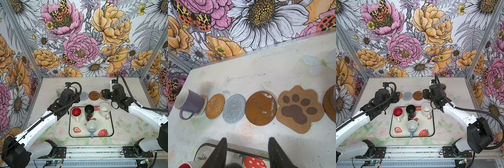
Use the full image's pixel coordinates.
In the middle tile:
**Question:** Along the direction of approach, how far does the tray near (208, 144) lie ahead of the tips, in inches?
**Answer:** 6.1

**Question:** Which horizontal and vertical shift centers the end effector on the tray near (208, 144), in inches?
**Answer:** left 5.2 / down 8.8

